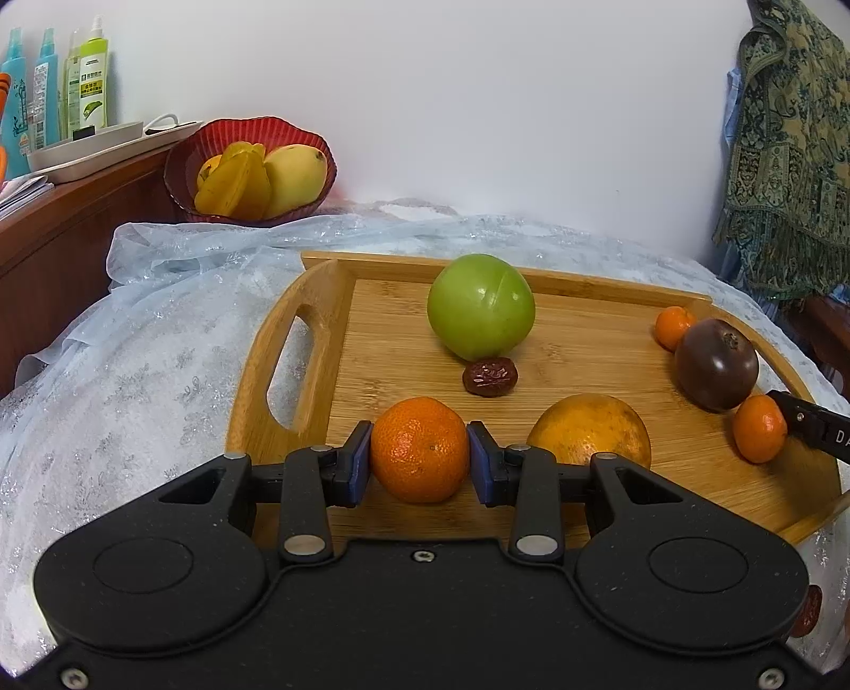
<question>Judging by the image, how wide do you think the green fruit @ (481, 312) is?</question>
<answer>approximately 6 cm</answer>
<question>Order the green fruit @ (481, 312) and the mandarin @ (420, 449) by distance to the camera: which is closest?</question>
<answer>the mandarin</answer>
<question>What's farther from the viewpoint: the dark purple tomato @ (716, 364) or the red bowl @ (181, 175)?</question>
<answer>the red bowl</answer>
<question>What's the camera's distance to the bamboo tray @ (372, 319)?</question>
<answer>approximately 26 cm</answer>
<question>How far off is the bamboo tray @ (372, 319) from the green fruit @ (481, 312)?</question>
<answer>approximately 9 cm</answer>
